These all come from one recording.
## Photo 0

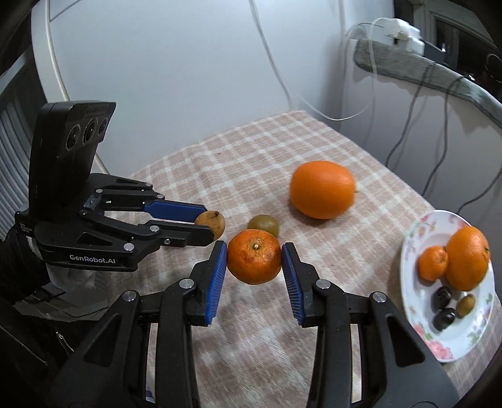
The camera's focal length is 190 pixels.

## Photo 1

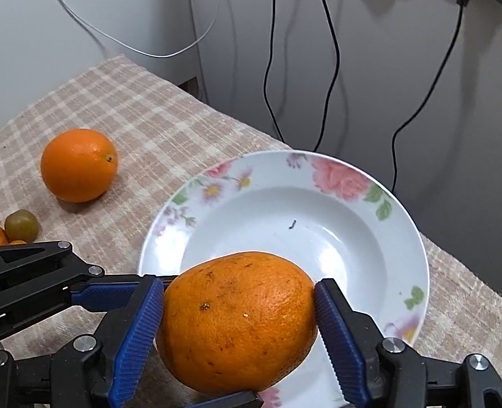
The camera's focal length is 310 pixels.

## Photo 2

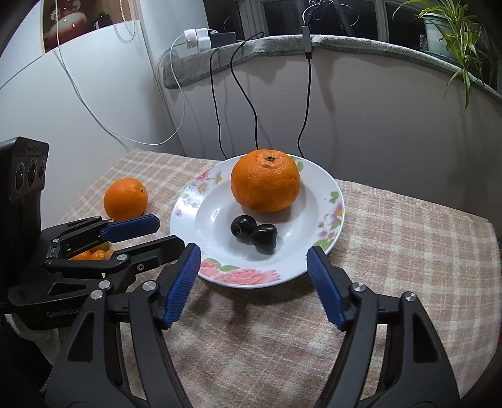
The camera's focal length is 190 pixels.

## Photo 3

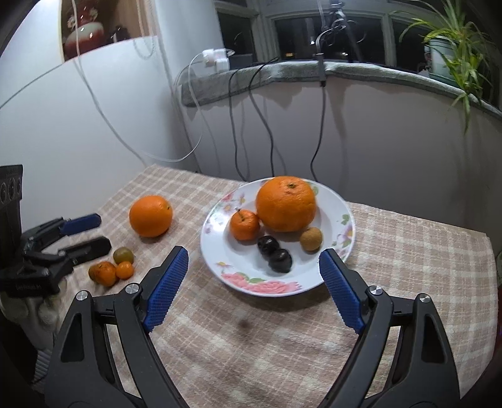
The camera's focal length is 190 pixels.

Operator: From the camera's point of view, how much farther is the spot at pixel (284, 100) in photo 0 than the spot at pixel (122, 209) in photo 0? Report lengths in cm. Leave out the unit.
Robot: 24.8
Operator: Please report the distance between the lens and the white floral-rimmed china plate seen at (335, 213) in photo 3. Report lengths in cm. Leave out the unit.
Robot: 21.9
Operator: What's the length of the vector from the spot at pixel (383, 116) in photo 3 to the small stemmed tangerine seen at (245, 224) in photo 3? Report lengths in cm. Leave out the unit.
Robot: 33.5
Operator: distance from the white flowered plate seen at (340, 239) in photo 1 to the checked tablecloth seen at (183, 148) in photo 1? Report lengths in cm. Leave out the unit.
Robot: 16.6
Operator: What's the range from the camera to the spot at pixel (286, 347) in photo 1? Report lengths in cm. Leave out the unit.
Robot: 10.2
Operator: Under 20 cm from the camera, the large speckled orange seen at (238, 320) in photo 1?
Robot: Yes.
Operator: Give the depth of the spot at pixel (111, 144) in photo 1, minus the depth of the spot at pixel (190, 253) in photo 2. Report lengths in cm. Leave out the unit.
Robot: 13.8
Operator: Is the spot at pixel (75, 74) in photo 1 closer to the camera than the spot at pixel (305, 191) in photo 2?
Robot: No.
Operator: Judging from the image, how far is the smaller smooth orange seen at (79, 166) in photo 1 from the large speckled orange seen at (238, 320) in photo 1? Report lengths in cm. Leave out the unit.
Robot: 19.0
